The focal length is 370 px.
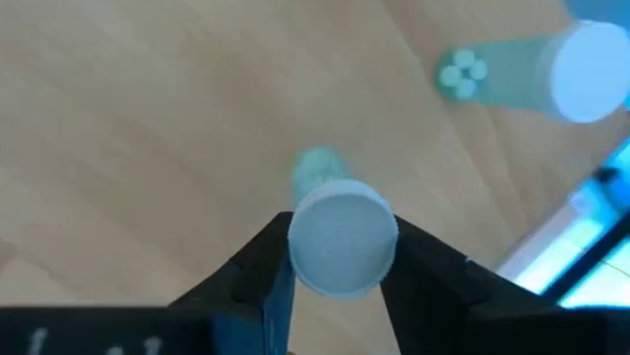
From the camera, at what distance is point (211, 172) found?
0.468ft

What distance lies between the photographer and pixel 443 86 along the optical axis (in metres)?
0.159

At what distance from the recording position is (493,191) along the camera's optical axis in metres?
0.181

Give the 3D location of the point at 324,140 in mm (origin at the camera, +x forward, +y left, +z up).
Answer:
(152, -4, 15)

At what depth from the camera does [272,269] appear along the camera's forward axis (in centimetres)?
7.3

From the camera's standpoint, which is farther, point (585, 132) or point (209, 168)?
point (585, 132)

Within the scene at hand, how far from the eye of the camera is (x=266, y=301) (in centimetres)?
6.5

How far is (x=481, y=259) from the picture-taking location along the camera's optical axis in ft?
0.620

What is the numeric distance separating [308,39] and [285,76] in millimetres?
16

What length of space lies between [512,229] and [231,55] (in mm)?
157

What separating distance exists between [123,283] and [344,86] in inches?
4.72

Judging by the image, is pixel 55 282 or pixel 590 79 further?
pixel 55 282

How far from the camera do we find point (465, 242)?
18.4cm

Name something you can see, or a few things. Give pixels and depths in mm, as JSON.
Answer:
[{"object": "green bottle", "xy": [341, 236], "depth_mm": 86}]

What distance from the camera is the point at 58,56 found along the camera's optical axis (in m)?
0.120

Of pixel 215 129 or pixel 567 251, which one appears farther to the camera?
pixel 567 251

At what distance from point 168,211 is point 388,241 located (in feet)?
0.299

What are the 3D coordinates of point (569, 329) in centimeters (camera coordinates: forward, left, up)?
(4.1, -2.7, -1.6)
